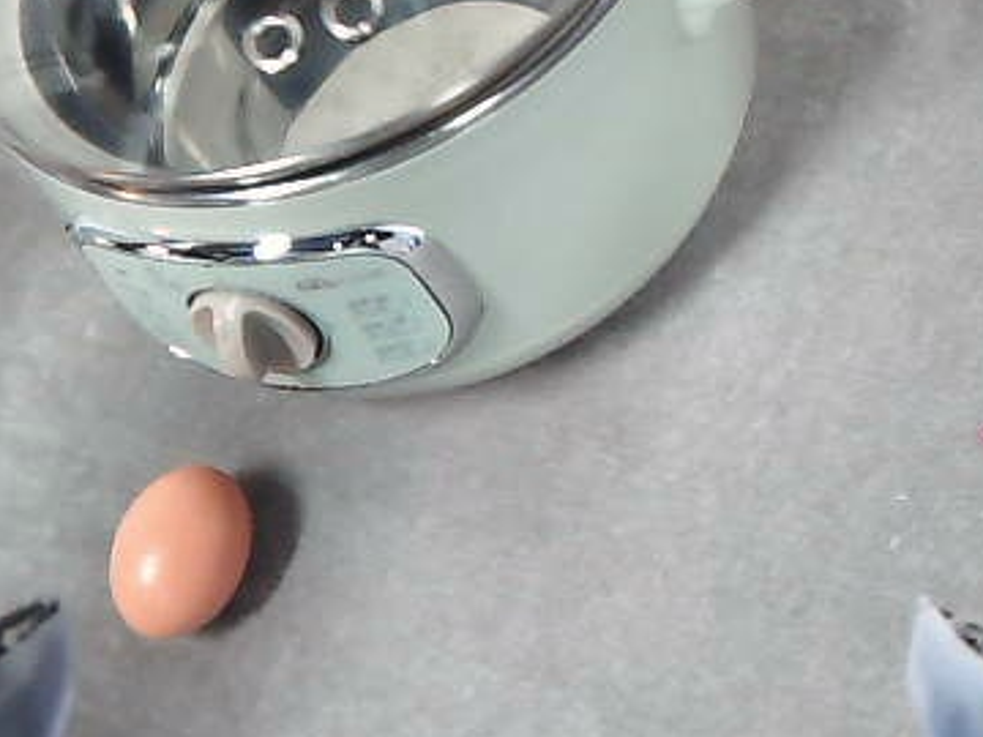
Query: Can I get the width of the egg?
Result: 0.043 m.
Query: Let me know the depth of the pot.
Result: 0.339 m.
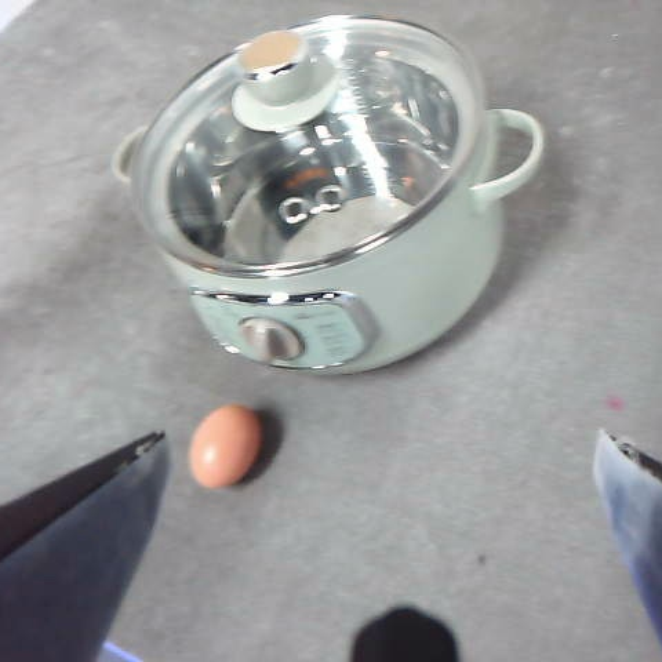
Query: Can I get the width of the pot?
Result: 0.246 m.
Query: Let me know the depth of the pot.
Result: 0.371 m.
